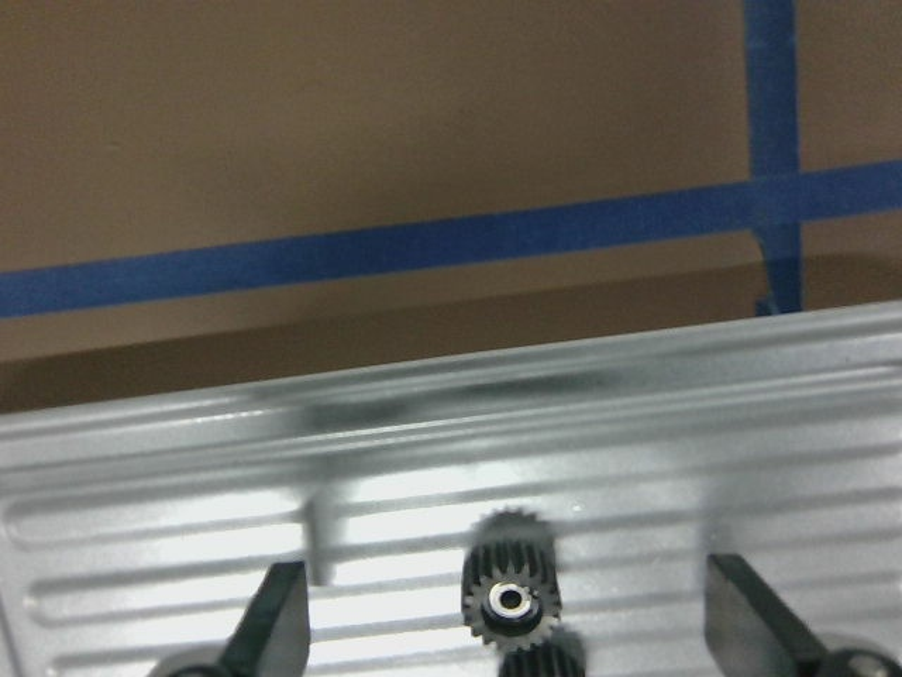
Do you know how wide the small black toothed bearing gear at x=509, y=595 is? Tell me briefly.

Just about 2.0 cm.

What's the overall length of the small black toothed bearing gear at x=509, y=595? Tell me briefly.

around 2.9 cm

